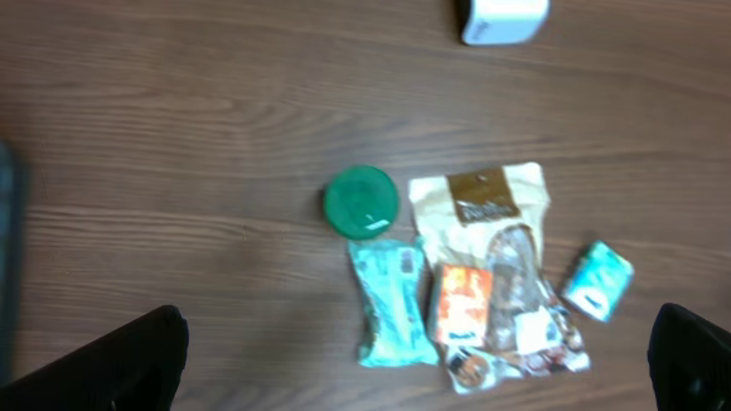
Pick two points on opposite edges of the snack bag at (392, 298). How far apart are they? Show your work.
Actual size ≈ 12.1 cm
Opposite edges: (387, 240), (399, 365)
Apparent size = √((399 − 387)² + (365 − 240)²) = 126 px
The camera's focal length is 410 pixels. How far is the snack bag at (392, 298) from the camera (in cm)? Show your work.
Depth = focal length × actual size / apparent size = 410 × 12.1 / 126 = 39.4 cm
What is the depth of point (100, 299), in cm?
37.8
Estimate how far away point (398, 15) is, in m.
0.48
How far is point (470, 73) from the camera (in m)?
0.49
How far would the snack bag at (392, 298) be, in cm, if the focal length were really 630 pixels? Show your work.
Depth = focal length × actual size / apparent size = 630 × 12.1 / 126 = 60.5 cm
